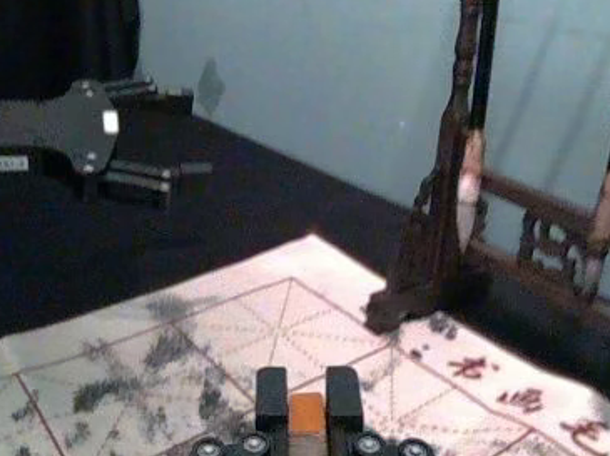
What depth does the camera see point [109, 334] at?
(A) 41.3 centimetres (B) 20.5 centimetres (C) 83.2 centimetres
-> (A)
Depth of point [211, 371] from the viewer?
(A) 19.7 centimetres (B) 10.2 centimetres (C) 38.3 centimetres
-> (C)
If I drew a straight line from point [589, 147] to point [211, 371], how long would it be?
(A) 29.3 centimetres (B) 56.7 centimetres
-> (A)
Would you say point [189, 86] is behind point [119, 216], depth-wise, from the camera's view?
(A) Yes (B) No
-> (A)
Point [400, 435] from point [189, 86], distance?
(A) 122.0 centimetres (B) 63.8 centimetres
-> (B)
What's the distance to point [589, 147] from the camera position?
(A) 26.3 centimetres (B) 8.8 centimetres (C) 45.6 centimetres (D) 15.2 centimetres
-> (C)
